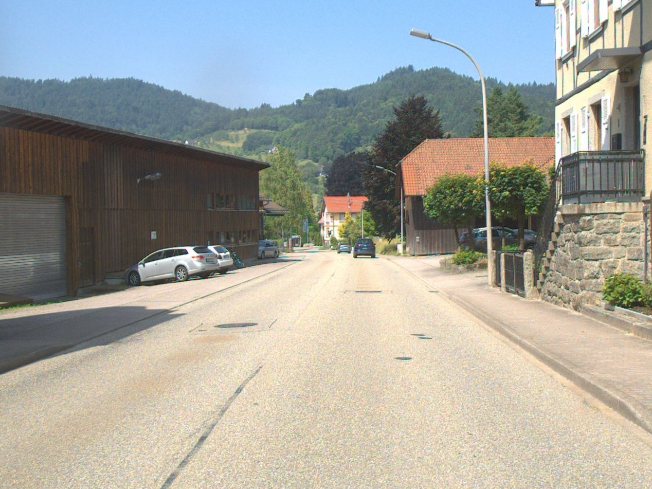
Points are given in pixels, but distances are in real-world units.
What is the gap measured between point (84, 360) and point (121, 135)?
27.9 meters

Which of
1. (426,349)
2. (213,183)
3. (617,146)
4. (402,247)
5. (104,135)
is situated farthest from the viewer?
(402,247)

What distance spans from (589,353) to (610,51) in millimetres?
6911

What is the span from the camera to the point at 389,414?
6.95m

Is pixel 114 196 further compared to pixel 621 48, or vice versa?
pixel 114 196

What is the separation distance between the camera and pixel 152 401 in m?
7.83

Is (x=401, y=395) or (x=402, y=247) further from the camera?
(x=402, y=247)

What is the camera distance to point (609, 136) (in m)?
16.5

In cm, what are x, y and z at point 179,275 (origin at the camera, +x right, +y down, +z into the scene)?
(-650, 132, 3538)

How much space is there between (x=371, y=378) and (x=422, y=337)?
3.77m

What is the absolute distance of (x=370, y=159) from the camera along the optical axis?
77.0m

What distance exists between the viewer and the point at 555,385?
8.38 m

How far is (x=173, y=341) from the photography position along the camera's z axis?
12661 mm

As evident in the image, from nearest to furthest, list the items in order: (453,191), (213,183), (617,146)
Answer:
(617,146), (453,191), (213,183)

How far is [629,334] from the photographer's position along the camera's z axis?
11.3 metres

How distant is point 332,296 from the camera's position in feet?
70.3

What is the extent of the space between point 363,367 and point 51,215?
28.0m

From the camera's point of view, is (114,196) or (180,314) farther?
(114,196)

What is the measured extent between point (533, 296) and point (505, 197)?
18.6 feet

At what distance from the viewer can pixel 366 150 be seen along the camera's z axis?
7609 cm

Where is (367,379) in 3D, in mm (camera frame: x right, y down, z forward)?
(458, 1426, 8685)

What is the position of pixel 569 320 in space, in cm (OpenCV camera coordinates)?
(423, 126, 1346)

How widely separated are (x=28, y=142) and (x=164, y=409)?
27.6 meters
